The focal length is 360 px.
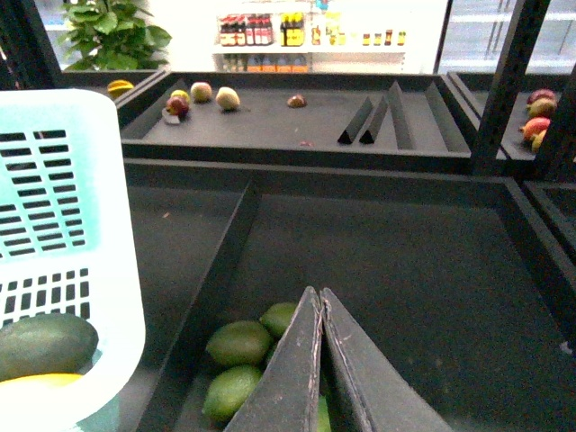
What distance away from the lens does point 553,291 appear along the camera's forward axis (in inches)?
23.03

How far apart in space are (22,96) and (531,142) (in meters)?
1.179

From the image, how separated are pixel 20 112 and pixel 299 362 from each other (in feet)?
1.158

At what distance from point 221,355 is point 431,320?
33.4cm

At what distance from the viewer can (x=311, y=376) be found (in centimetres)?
6.7

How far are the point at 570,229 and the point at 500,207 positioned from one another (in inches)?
5.82

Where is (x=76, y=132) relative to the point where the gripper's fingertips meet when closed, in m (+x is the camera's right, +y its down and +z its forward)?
(-0.204, -0.104, 0.230)

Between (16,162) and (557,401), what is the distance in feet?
2.242

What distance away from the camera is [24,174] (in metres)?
0.334

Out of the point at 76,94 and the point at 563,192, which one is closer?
the point at 76,94

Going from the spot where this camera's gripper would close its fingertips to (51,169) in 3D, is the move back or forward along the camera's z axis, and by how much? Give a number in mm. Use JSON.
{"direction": "forward", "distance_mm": 241}

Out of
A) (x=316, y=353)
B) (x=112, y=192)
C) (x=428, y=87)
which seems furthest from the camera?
(x=428, y=87)

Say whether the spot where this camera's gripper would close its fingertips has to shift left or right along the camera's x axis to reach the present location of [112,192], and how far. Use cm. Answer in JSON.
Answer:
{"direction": "left", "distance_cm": 14.1}

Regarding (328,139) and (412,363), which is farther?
(328,139)

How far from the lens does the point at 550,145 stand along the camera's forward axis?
76.7 centimetres

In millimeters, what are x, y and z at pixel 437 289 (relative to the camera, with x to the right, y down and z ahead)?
(265, 122, 633)

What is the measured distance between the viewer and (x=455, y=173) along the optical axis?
88.6 centimetres

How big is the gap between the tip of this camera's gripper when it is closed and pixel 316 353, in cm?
2.4

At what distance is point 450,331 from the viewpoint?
0.559m

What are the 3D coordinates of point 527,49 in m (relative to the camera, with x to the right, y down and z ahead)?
(0.438, -0.312, 0.648)

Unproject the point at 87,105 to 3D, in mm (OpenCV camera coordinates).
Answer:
(-181, -104, 321)

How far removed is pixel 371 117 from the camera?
1254 millimetres

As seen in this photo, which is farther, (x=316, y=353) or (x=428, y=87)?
(x=428, y=87)

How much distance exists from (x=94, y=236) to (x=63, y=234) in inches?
1.20

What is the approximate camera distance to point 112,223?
26.2 cm

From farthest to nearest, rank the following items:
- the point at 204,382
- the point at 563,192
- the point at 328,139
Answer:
1. the point at 328,139
2. the point at 563,192
3. the point at 204,382

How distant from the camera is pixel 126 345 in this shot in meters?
0.186
